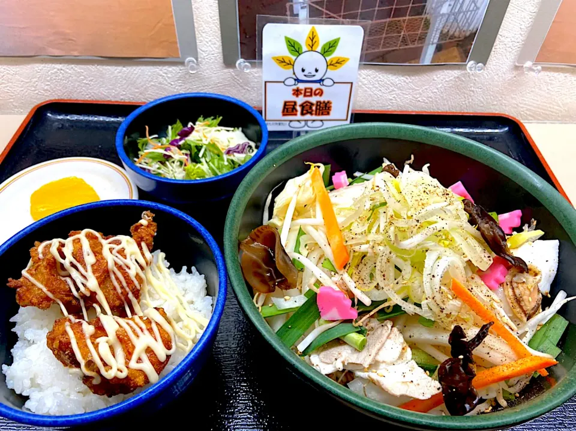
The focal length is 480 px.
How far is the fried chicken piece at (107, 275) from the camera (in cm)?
27.1
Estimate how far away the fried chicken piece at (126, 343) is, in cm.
24.8
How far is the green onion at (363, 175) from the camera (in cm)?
34.0
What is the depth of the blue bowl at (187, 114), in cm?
39.8
